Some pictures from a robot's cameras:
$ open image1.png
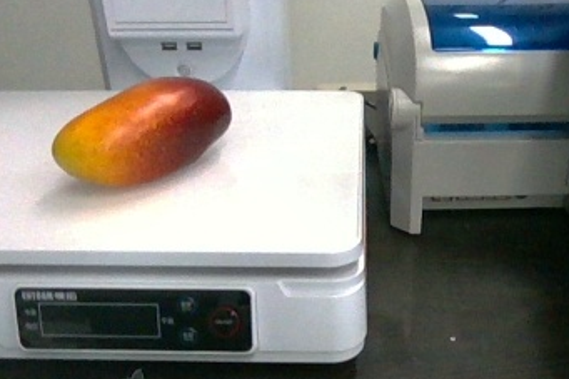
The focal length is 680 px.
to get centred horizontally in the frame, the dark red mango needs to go right.
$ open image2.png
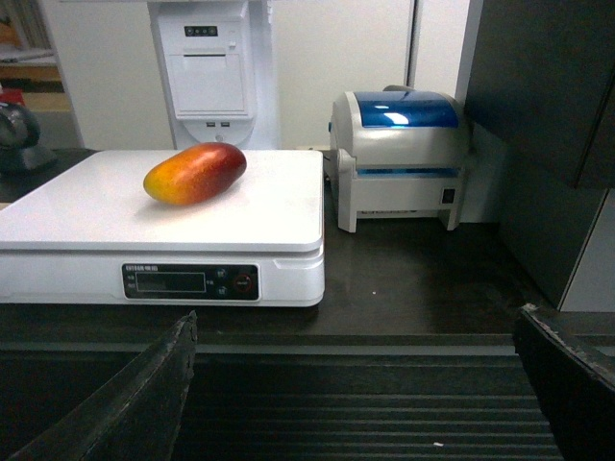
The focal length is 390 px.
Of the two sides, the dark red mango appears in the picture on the left.
